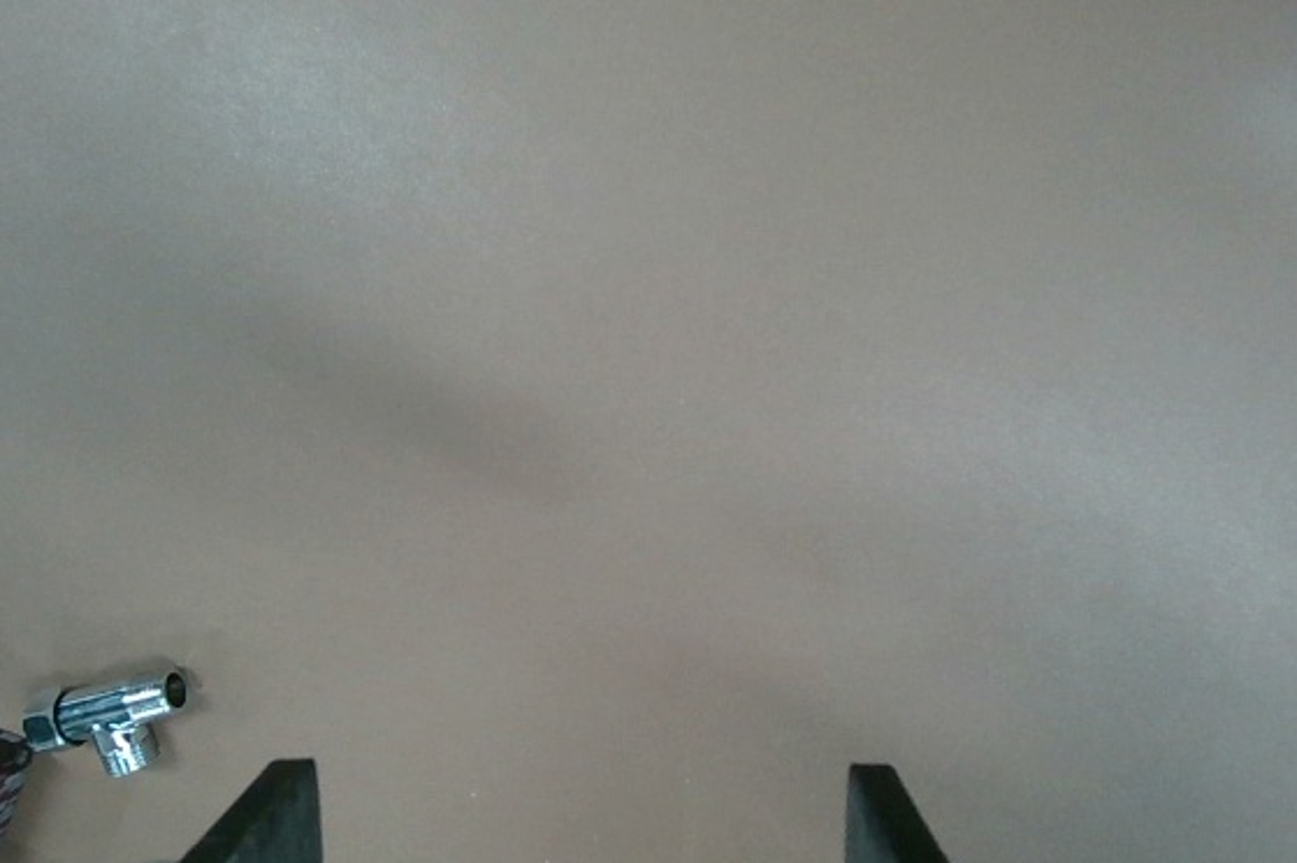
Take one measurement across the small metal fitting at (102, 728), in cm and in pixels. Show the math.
Physical span ≈ 5.6 cm
Edges: (28, 743), (171, 716)
Span in the image = √((171 − 28)² + (743 − 716)²) = 146 px
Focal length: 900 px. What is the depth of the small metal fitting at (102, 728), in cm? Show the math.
Distance = focal length × physical span / span in the image = 900 × 5.6 / 146 = 34.5 cm
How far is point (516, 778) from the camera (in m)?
0.368
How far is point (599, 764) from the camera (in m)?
0.365
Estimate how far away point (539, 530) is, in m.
0.350
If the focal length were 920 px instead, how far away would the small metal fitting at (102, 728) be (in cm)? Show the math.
Distance = focal length × physical span / span in the image = 920 × 5.6 / 146 = 35.3 cm
